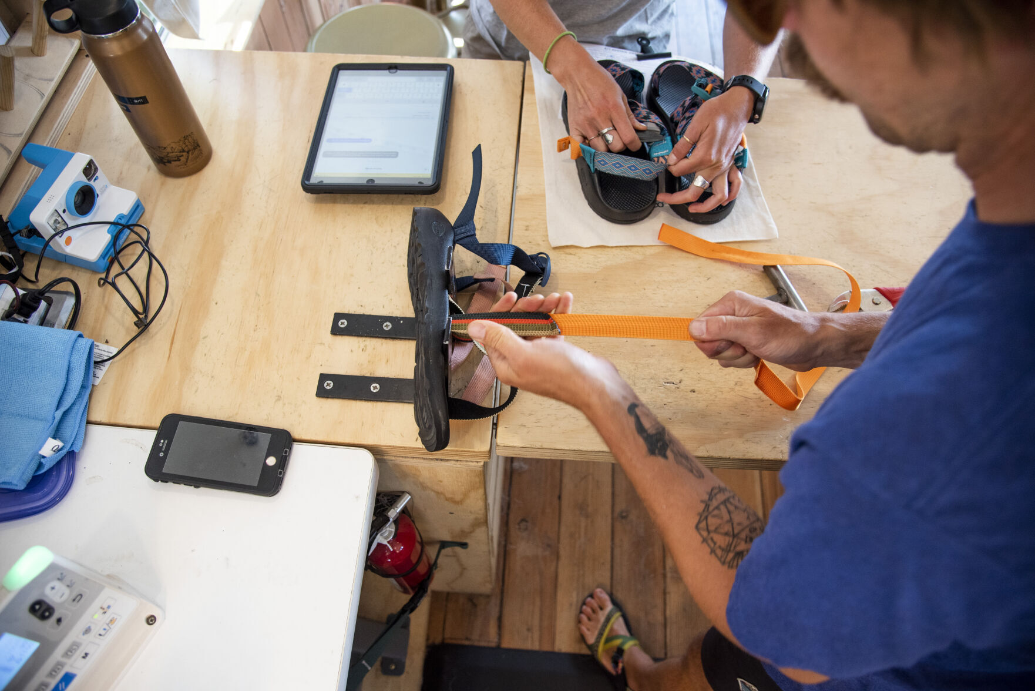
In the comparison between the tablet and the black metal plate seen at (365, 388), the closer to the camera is the black metal plate.
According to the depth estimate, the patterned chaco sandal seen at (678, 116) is 44 inches from the camera.
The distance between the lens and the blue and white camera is 39 inches.
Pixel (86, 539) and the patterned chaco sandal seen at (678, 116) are 41 inches apart.
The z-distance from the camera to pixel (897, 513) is 22 inches.
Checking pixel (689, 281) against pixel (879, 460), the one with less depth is pixel (879, 460).
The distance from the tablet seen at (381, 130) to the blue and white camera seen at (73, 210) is 18 inches.
